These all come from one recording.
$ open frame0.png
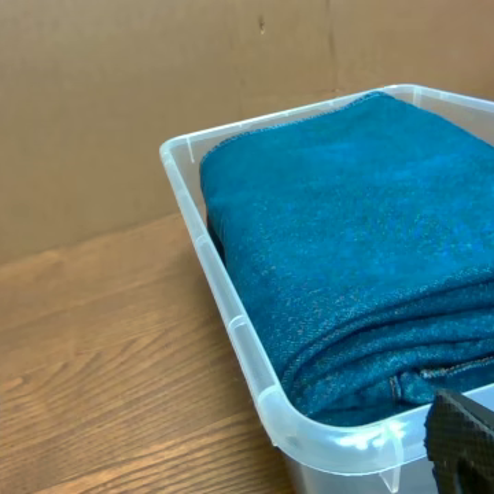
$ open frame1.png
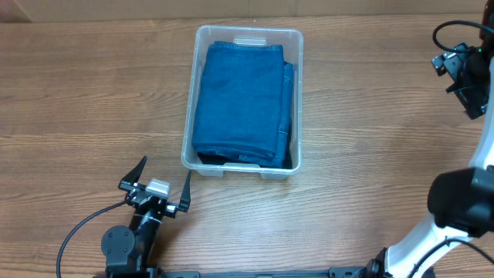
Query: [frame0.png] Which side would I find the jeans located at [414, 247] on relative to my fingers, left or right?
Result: right
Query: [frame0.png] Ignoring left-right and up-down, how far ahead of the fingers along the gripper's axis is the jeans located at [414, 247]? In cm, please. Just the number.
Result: 13.5
